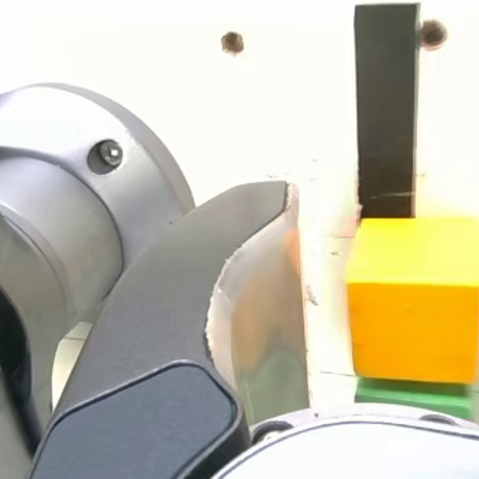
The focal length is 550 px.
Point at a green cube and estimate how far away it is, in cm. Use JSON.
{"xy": [413, 393], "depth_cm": 18.8}
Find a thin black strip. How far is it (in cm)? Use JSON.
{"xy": [385, 104], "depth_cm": 18.0}
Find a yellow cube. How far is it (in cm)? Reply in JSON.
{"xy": [417, 299], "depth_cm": 16.6}
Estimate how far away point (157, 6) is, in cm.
18.4
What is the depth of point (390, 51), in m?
0.172
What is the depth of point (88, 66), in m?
0.200
